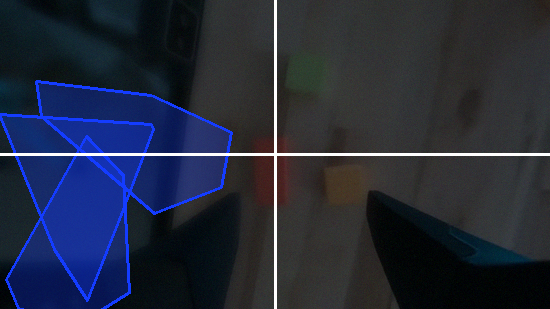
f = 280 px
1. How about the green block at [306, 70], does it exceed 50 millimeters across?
no
